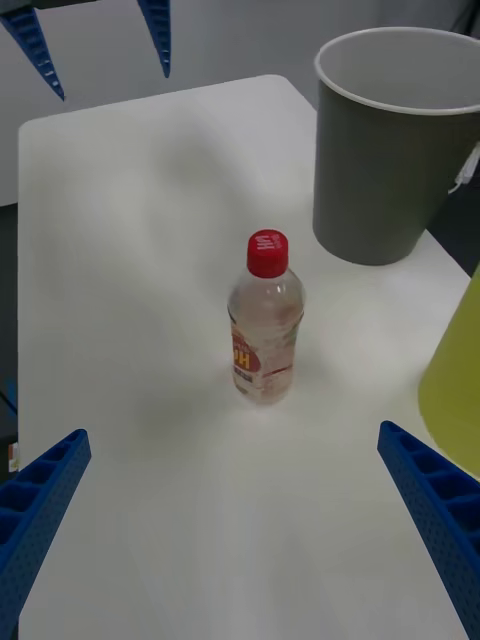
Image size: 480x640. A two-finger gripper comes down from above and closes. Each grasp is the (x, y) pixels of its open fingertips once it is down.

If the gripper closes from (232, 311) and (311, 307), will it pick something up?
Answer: No

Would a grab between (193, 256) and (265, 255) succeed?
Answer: No

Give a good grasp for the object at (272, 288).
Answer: [[222, 285], [313, 273]]

